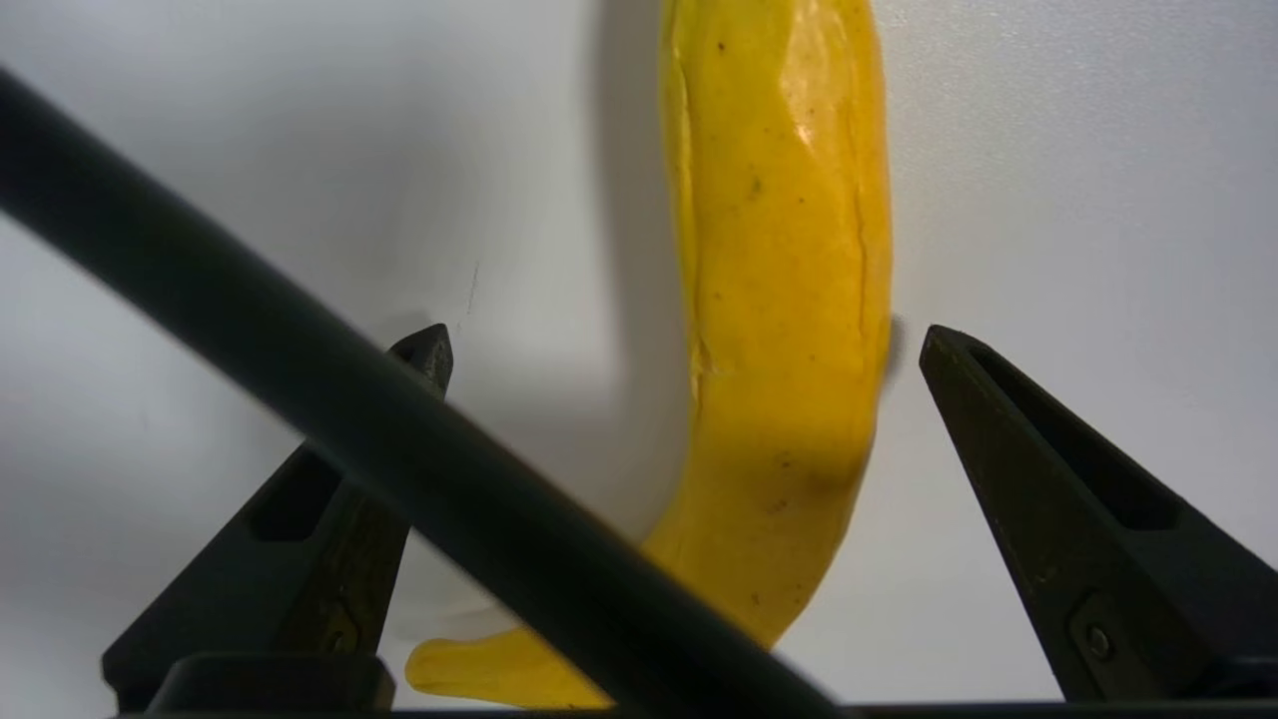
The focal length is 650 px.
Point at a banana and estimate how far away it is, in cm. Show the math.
Pixel: (783, 300)
Edge pixels: (686, 318), (888, 326)
Apparent size = √((888 − 686)² + (326 − 318)²) = 202 px
Real size ≈ 3.2 cm
Depth = focal length × real size / apparent size = 650 × 3.2 / 202 = 10.3 cm
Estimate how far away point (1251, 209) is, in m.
0.12
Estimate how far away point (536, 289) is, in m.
0.14
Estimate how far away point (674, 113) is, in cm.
9.2
